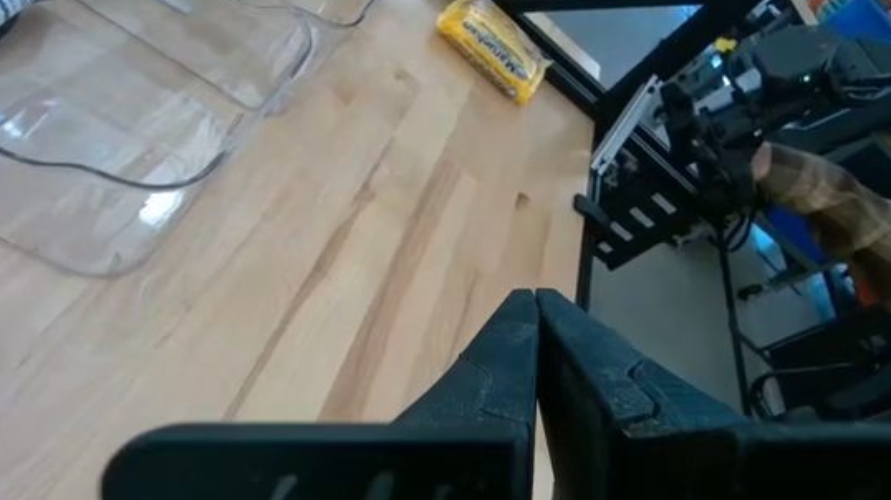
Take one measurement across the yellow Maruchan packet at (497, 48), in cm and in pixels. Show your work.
True span: about 14.2 cm
Endpoints: (452, 3), (537, 88)
Span in pixels = sqrt((537 - 452)^2 + (88 - 3)^2) = 120 px
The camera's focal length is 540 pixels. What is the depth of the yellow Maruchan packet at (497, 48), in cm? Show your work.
Distance = focal length * true span / span in pixels = 540 * 14.2 / 120 = 63.9 cm
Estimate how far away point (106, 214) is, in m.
0.299
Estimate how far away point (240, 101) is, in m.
0.399
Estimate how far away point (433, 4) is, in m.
0.652
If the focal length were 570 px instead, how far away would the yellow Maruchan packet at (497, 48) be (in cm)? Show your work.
Distance = focal length * true span / span in pixels = 570 * 14.2 / 120 = 67.5 cm
